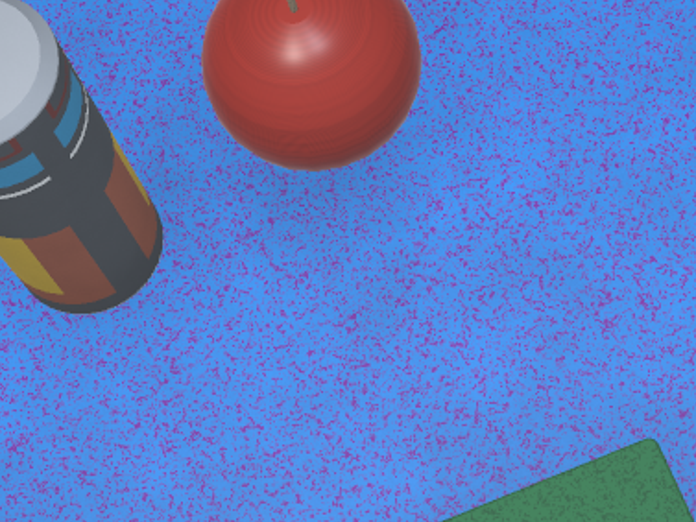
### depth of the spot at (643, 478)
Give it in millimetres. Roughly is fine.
553 mm.

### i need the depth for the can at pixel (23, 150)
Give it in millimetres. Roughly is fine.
525 mm.

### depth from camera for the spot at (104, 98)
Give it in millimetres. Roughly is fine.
670 mm.

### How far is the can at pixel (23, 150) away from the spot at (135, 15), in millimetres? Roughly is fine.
168 mm.

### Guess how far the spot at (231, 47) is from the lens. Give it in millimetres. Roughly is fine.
596 mm.

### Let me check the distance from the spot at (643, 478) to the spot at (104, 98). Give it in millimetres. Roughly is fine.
250 mm.

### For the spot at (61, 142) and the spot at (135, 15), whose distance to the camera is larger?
The spot at (135, 15).

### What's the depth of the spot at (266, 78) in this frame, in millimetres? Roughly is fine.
589 mm.

